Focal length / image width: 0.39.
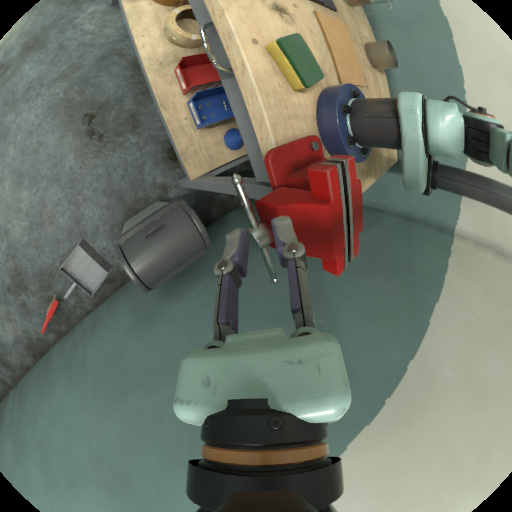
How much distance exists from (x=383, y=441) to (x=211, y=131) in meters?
1.193

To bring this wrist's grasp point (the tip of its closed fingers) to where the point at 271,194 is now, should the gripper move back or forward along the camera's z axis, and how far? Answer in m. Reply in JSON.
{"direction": "forward", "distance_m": 0.114}

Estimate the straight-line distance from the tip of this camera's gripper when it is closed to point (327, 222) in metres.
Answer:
0.101

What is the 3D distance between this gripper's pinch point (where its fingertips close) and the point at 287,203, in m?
0.101

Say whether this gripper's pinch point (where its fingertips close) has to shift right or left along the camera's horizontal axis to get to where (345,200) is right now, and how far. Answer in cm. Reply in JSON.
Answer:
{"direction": "right", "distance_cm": 9.9}

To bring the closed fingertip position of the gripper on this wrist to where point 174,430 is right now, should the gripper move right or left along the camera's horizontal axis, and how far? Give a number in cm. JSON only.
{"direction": "left", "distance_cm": 21.5}

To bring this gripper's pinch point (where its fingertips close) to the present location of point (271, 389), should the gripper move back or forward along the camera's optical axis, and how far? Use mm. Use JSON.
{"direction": "back", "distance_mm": 84}

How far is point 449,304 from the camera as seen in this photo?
1.233 feet

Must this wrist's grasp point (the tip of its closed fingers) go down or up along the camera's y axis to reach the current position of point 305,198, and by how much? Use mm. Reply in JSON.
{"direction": "up", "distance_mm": 55}

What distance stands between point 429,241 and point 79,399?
153.3 cm

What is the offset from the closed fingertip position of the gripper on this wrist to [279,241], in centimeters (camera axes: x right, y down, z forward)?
(1.0, -0.1, -1.7)

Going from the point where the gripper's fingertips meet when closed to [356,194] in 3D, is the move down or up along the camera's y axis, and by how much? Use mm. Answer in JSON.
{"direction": "up", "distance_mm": 66}

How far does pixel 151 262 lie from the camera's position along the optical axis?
610 millimetres

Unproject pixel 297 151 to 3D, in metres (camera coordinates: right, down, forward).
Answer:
(0.064, -0.161, 0.278)

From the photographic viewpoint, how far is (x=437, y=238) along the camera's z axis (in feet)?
1.847

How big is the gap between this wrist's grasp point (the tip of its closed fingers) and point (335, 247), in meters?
0.124

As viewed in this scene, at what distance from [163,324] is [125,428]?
418 millimetres

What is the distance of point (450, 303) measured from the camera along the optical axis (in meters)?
0.376

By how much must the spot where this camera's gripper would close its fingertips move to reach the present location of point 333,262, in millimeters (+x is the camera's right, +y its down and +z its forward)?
(94, 15, 111)

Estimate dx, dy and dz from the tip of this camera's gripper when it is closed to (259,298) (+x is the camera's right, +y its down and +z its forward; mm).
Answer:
(8, 146, 520)
